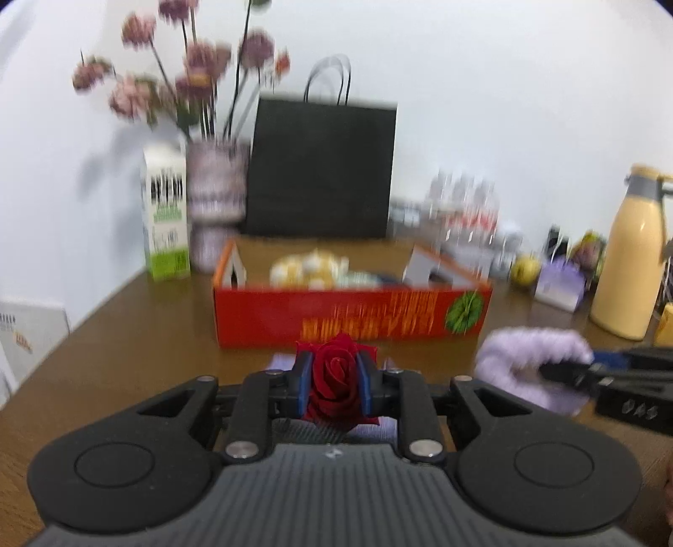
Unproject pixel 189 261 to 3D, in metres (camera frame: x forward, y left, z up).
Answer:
(0.562, 0.280, 0.037)

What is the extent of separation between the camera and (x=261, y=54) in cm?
38.4

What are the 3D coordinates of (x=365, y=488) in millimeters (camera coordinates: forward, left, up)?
(48, -5, -38)

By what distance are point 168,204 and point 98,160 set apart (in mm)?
325

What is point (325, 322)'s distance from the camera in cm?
32.3

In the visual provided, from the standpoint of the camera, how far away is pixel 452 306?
0.355m

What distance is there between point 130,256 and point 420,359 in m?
0.668

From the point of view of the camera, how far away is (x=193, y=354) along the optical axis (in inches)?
11.75

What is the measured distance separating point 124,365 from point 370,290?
26.8 cm

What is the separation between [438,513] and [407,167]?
70.5 cm

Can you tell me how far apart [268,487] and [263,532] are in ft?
0.036

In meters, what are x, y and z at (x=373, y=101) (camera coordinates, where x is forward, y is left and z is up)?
(0.604, -0.085, 0.391)

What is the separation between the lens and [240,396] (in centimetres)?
8.3

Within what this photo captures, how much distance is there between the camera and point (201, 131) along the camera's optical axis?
1.555 ft

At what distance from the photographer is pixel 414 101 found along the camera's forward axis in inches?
24.16

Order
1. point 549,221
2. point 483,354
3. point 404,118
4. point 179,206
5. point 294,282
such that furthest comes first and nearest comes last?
point 549,221 → point 404,118 → point 179,206 → point 294,282 → point 483,354

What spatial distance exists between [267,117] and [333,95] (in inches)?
7.31

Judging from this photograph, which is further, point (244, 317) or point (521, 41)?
point (521, 41)

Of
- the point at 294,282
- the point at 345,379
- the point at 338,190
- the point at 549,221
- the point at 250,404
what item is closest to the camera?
the point at 250,404

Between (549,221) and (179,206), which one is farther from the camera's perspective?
(549,221)

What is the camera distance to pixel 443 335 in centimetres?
36.8

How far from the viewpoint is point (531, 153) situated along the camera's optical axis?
2.255ft

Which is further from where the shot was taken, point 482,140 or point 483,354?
point 482,140
